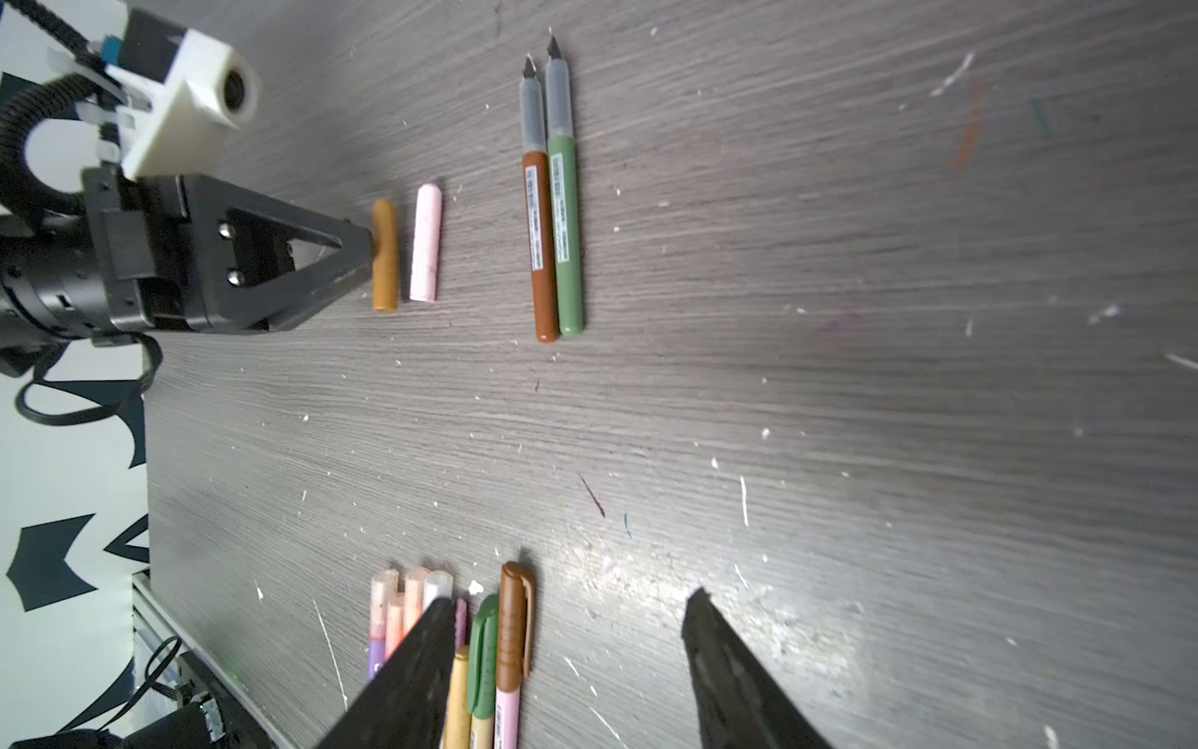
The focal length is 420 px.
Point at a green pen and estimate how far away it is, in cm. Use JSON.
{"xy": [563, 173], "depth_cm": 18.0}
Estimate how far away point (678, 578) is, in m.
0.169
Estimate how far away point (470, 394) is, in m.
0.227
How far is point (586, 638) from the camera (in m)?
0.193
